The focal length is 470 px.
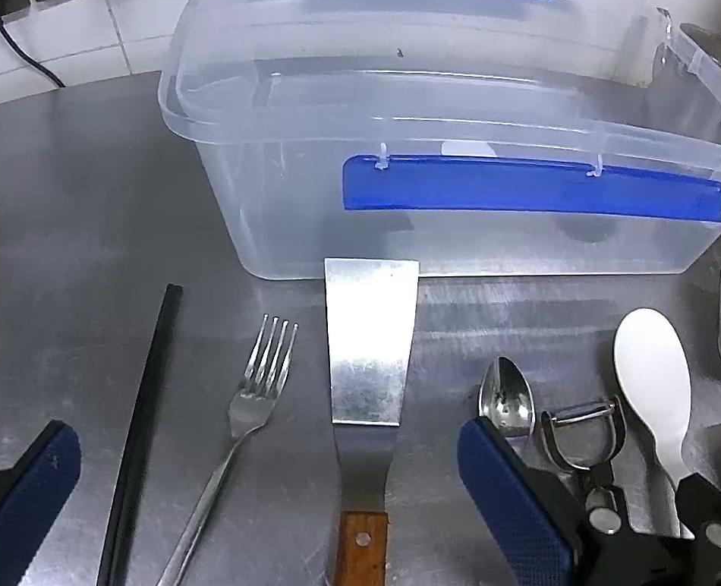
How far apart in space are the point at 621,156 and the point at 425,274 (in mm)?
150

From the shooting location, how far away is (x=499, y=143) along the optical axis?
198 millimetres

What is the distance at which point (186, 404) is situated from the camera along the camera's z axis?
266mm

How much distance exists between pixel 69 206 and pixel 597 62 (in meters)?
0.556

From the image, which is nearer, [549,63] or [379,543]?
[379,543]

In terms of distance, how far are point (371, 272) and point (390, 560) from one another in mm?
167

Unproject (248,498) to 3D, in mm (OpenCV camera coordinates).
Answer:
(-60, 117, 241)

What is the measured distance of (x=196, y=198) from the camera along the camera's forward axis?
0.341 meters

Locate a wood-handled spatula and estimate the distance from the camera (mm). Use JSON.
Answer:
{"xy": [364, 417], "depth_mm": 269}

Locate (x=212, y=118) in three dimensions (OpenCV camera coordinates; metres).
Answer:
(-0.062, -0.077, 0.187)

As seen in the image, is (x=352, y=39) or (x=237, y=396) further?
(x=352, y=39)

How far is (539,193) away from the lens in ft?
0.724

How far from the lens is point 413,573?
22.4cm

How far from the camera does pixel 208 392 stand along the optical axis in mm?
272

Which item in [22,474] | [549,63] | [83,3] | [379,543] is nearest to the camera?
[22,474]

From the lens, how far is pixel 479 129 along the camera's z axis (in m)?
0.194

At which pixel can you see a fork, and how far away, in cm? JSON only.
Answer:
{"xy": [228, 462], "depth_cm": 24.8}

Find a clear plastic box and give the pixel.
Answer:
(467,143)

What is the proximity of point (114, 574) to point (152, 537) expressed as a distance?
3.4 cm

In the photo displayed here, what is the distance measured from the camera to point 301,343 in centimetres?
29.3
